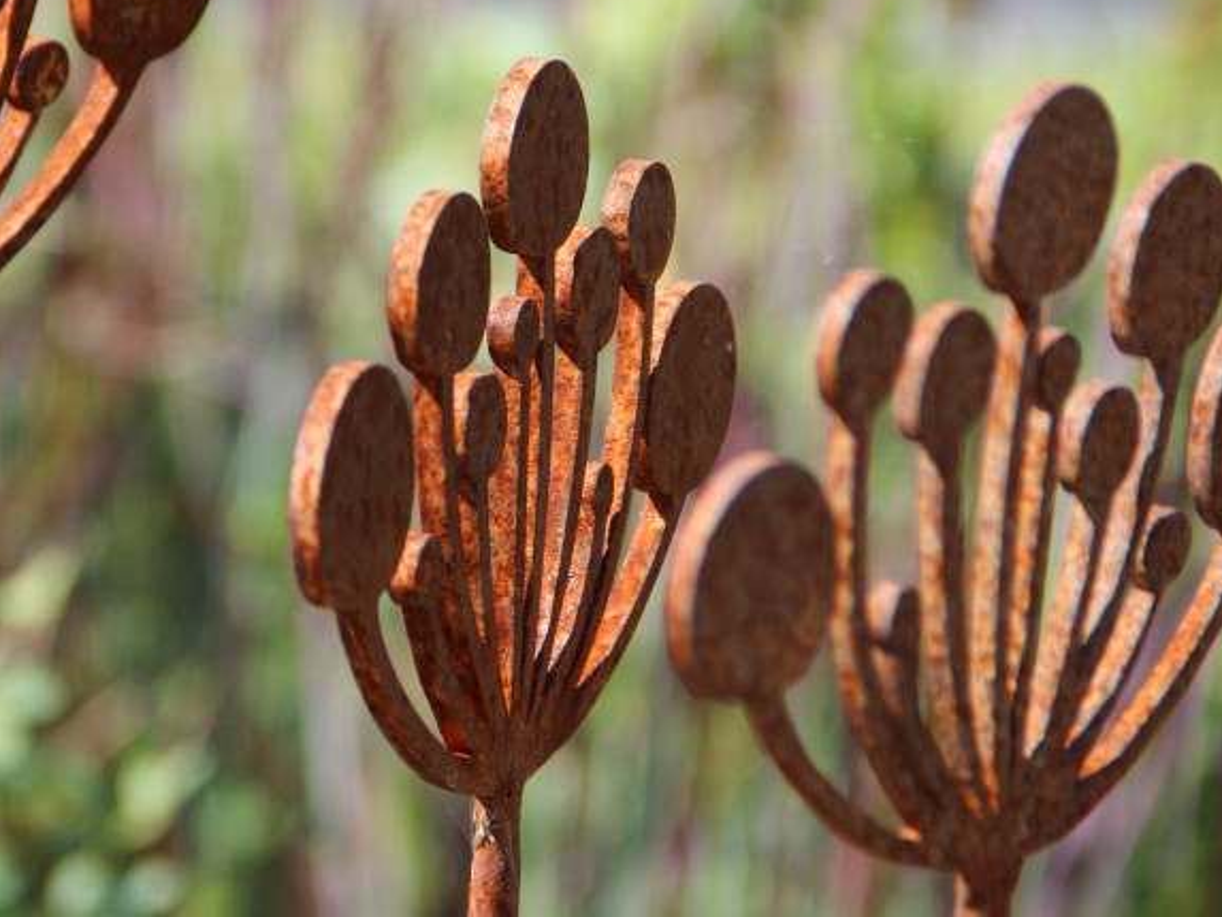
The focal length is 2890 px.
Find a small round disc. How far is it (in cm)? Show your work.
Position in the image: (350, 487)
Endpoints: (338, 608), (363, 363)
Apparent size = √((363 − 338)² + (608 − 363)²) = 246 px
True size ≈ 5.9 cm
Depth = focal length × true size ÷ apparent size = 2890 × 5.9 ÷ 246 = 69.3 cm
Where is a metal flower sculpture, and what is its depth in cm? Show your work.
Position in the image: (512, 457)
Endpoints: (472, 913), (566, 67)
Apparent size = √((566 − 472)² + (913 − 67)²) = 851 px
True size ≈ 22.1 cm
Depth = focal length × true size ÷ apparent size = 2890 × 22.1 ÷ 851 = 75.1 cm
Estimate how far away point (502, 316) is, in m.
0.746
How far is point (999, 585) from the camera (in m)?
0.834
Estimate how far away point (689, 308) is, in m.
0.771
